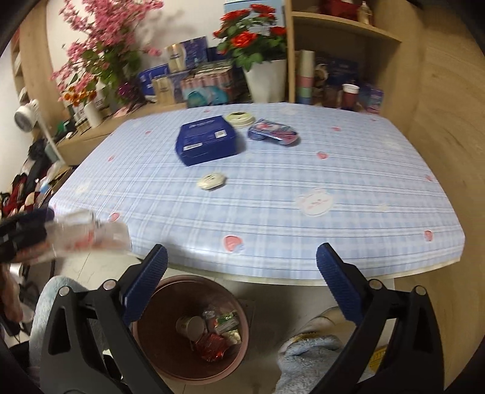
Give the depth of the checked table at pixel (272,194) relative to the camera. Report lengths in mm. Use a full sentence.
From where the picture was taken, the checked table at pixel (272,194) is about 321 mm away.
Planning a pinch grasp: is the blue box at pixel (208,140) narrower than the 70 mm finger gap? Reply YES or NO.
NO
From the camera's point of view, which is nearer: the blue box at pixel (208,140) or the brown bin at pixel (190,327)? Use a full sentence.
Of the blue box at pixel (208,140) and the brown bin at pixel (190,327), nearest the camera position is the blue box.
